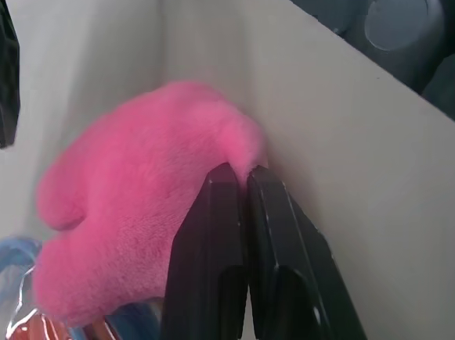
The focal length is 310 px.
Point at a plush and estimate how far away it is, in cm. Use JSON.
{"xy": [119, 191], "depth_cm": 9.7}
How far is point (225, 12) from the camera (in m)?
0.215
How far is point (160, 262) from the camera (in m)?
0.088
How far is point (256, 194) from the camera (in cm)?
7.4
